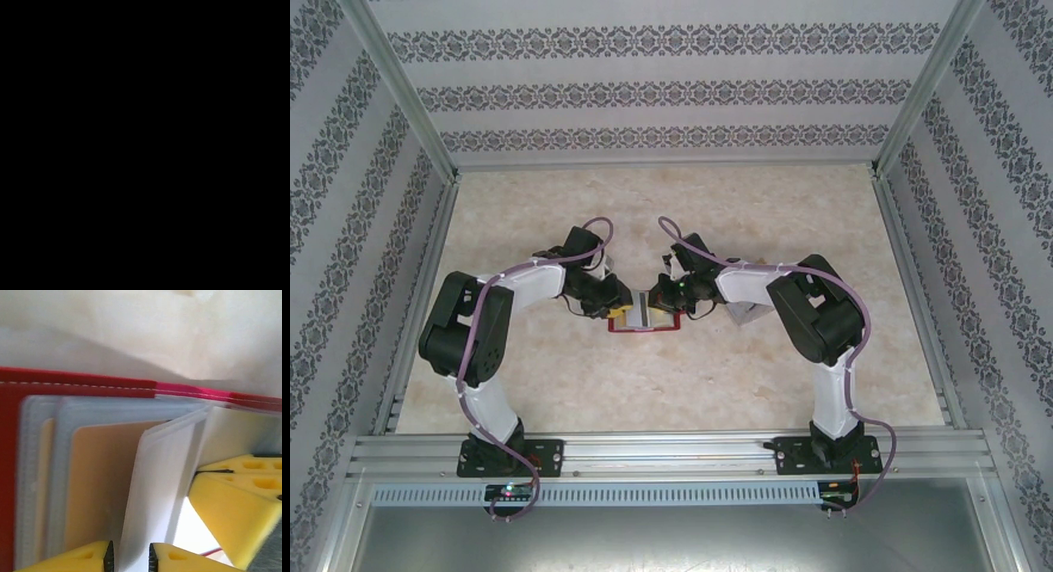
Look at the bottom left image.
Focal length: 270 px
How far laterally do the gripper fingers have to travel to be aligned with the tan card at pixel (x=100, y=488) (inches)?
Left by 0.4 in.
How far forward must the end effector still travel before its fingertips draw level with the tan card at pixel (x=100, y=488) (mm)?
5 mm.
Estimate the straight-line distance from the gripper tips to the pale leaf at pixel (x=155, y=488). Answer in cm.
2.5 cm.
